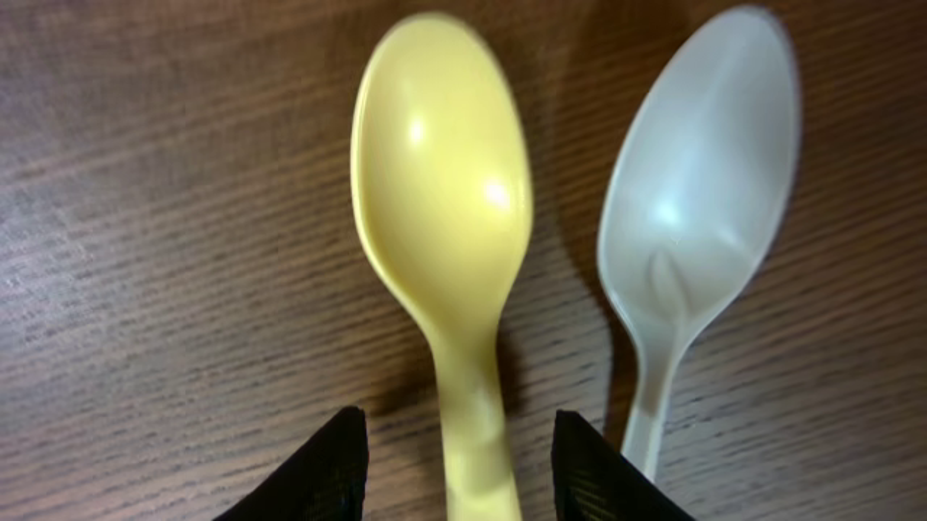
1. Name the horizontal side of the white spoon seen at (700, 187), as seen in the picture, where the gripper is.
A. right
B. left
B
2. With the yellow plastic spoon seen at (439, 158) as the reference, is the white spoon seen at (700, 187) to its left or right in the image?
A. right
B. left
A
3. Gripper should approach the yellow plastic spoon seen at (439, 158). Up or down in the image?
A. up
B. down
A
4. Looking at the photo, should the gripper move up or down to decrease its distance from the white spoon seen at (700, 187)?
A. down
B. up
B
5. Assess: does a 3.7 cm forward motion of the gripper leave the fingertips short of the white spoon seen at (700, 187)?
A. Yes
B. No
B
